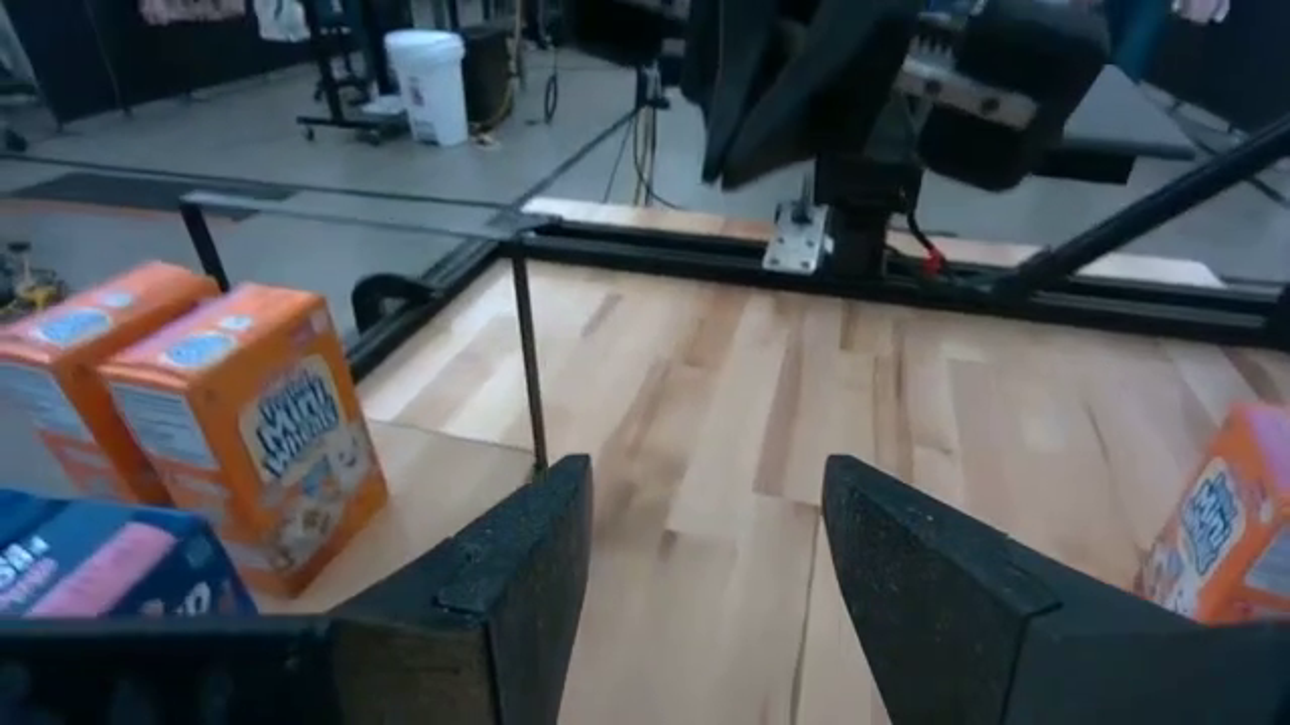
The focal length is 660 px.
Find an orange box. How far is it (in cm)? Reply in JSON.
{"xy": [55, 343], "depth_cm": 24.5}
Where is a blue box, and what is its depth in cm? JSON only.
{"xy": [101, 556], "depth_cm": 15.8}
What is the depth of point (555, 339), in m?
0.567
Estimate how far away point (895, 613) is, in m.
0.081
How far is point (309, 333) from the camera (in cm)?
27.8
